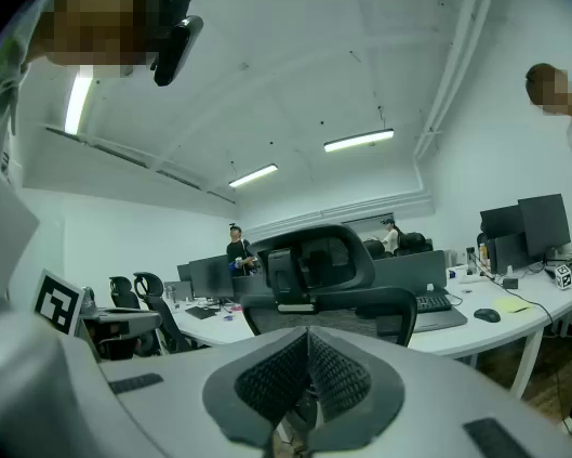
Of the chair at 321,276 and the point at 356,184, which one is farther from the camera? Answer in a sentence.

Comparing the point at 356,184 with the chair at 321,276, the object at greater depth is the point at 356,184.

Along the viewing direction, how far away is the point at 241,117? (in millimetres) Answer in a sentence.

In camera coordinates, the point at 241,117 has a depth of 2485mm.

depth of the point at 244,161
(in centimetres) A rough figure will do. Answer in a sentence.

The camera sees the point at 244,161 at a depth of 368cm.

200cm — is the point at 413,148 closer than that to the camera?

no

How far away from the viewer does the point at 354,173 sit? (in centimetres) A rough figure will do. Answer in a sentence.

The z-distance from the camera to the point at 354,173 is 366cm.

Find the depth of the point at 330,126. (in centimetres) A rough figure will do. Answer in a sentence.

The distance from the camera to the point at 330,126 is 284cm.

